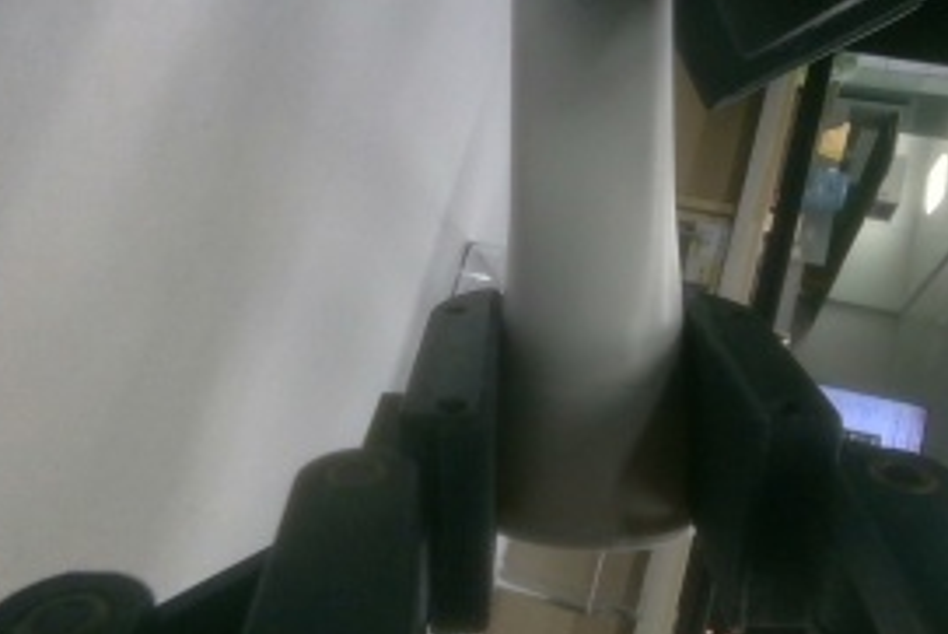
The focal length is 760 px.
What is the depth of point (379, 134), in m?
0.23
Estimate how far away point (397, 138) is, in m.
0.24
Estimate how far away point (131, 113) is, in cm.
14.4
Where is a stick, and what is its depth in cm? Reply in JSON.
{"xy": [592, 145], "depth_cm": 7.9}
